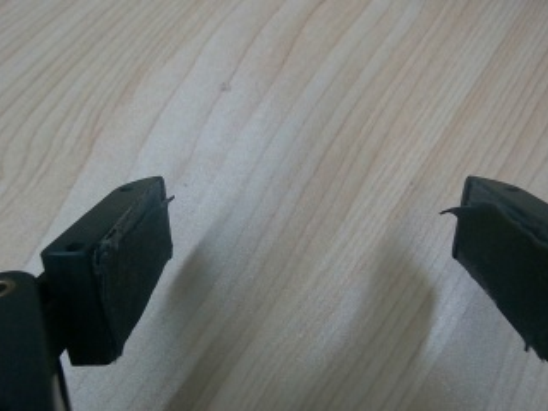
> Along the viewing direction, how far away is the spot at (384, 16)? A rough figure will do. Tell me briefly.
The spot at (384, 16) sits 15 cm from the camera.
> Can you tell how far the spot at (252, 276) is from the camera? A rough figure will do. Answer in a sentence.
The picture puts the spot at (252, 276) at a depth of 11 cm.
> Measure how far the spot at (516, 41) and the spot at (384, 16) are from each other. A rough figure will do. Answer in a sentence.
The real-world distance between the spot at (516, 41) and the spot at (384, 16) is approximately 5 cm.
